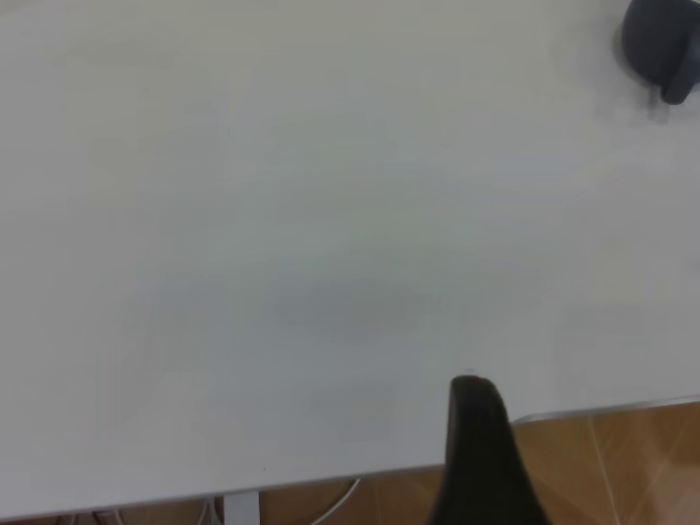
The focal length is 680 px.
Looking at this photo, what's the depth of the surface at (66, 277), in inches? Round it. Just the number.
20
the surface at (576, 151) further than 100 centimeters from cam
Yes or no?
no
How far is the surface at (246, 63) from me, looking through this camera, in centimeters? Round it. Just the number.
58
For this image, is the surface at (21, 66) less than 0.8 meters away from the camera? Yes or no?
yes
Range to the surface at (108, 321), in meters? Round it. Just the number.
0.48
